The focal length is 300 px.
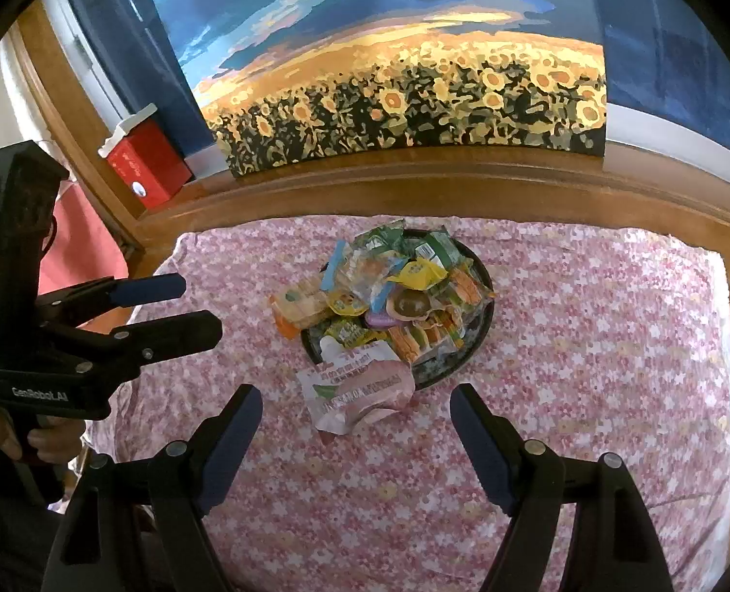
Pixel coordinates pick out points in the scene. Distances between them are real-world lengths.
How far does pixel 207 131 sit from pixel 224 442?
0.614 meters

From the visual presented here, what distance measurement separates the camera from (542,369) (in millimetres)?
193

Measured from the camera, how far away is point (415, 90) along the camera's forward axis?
0.240m

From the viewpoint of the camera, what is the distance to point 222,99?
30.4 centimetres

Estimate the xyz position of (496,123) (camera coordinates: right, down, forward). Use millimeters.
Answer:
(129, -170, 235)

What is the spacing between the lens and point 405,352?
218mm

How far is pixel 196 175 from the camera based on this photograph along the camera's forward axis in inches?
22.27

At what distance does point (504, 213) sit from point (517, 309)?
100 millimetres

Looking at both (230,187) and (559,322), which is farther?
(230,187)

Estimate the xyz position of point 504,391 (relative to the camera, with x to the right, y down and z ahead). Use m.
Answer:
(0.103, 0.070, 0.194)

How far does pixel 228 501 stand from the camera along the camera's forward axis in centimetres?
18.7

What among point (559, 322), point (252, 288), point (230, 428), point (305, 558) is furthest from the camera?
point (252, 288)

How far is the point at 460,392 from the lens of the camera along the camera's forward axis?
0.338ft

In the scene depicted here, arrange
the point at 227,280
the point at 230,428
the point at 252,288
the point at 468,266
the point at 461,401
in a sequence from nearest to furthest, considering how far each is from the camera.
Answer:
the point at 230,428 < the point at 461,401 < the point at 468,266 < the point at 252,288 < the point at 227,280

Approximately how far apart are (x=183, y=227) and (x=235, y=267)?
0.219 metres

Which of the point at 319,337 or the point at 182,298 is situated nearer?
the point at 319,337

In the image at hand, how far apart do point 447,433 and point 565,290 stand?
0.163 meters

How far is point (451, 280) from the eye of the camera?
23.4cm

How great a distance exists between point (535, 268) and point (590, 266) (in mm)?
57

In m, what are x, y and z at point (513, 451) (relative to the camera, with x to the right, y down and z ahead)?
(0.043, 0.044, 0.069)

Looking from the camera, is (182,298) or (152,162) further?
(152,162)

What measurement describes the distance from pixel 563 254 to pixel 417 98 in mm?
205

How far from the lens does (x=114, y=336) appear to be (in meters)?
0.088
